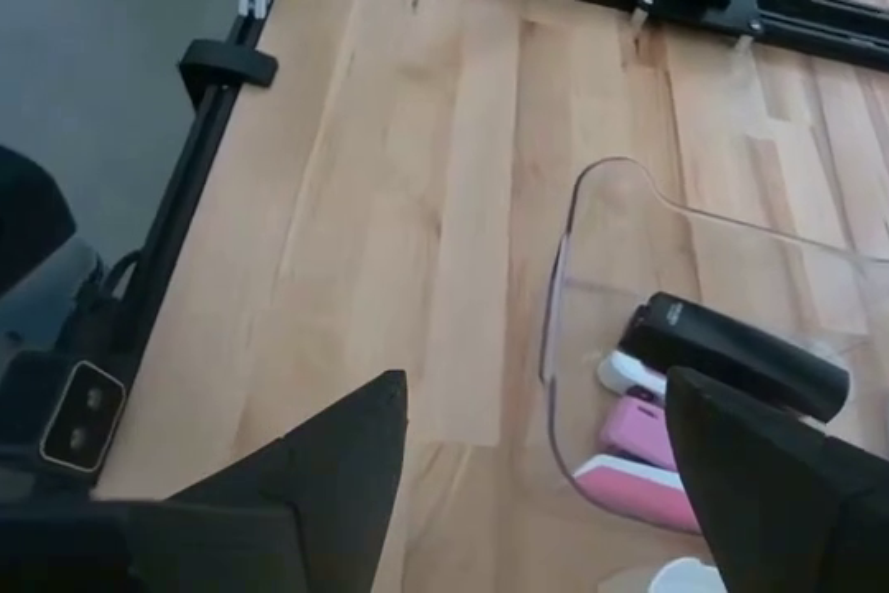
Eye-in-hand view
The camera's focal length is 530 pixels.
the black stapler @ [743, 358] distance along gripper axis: 17.0 centimeters
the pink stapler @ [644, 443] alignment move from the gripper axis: 7.1 centimeters to the right; 11.6 centimeters down
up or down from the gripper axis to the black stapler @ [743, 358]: down
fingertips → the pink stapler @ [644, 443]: 19.7 centimeters
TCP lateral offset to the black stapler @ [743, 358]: 13.0 centimeters to the right
